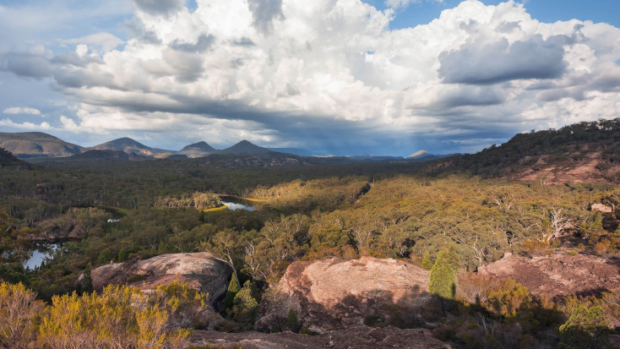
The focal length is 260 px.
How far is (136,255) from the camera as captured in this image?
41.4 meters

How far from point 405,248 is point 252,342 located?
39683mm

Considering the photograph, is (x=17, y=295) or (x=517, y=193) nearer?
(x=17, y=295)

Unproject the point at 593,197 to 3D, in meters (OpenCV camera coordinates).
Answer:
(61.70, 4.97, 56.56)

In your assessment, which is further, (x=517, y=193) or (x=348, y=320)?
(x=517, y=193)

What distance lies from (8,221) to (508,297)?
44.8 metres

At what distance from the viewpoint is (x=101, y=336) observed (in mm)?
9094

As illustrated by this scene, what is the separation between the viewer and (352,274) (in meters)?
31.2

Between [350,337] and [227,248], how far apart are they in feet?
79.2

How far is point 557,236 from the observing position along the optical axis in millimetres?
45125

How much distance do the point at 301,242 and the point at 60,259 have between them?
5032 cm

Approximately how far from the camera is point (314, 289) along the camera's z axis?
2939 cm

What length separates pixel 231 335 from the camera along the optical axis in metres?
19.3

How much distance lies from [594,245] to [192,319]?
5121 centimetres

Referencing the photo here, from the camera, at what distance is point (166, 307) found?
14.0m

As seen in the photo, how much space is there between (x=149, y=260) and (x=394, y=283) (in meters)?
32.9

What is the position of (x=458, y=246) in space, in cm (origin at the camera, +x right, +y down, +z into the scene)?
(2290, 1109, 4012)

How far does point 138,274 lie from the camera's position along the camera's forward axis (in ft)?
106

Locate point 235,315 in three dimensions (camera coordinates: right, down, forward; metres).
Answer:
(-8.21, 15.49, 28.53)

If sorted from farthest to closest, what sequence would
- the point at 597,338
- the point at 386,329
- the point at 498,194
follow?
the point at 498,194, the point at 386,329, the point at 597,338

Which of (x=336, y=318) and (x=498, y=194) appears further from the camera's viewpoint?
(x=498, y=194)

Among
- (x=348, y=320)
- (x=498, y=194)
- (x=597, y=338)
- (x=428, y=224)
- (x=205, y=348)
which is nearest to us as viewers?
(x=205, y=348)

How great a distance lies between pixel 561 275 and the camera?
28.7m
